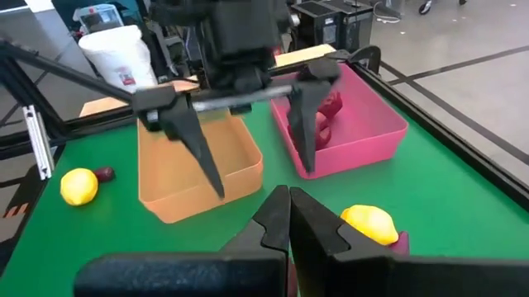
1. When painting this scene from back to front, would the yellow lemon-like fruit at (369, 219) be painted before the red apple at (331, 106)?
no
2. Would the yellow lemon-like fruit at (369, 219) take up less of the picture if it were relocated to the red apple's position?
yes
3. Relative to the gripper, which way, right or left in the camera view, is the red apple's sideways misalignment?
right
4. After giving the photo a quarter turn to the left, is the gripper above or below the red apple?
below
